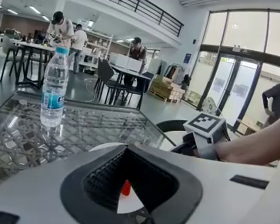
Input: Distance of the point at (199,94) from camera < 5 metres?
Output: yes
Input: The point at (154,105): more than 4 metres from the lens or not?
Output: no
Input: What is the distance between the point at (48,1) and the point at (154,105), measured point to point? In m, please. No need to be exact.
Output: 4.8 metres
